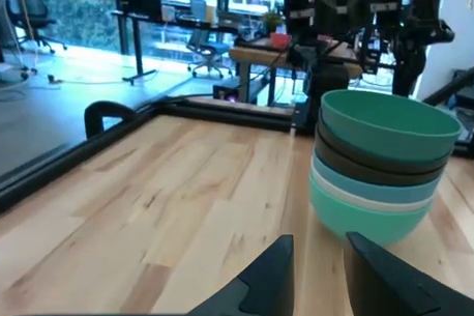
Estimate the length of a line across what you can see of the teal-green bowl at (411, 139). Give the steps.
True size ≈ 13.2 cm
Edge pixels: (321, 109), (454, 142)
Apparent size = √((454 − 321)² + (142 − 109)²) = 137 px
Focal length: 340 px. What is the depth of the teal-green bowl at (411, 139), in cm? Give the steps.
Depth = focal length × true size / apparent size = 340 × 13.2 / 137 = 32.8 cm
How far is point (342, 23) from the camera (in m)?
0.524
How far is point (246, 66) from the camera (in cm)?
195.3
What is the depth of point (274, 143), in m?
0.693
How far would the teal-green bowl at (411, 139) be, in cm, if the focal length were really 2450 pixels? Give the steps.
Depth = focal length × true size / apparent size = 2450 × 13.2 / 137 = 236.1 cm
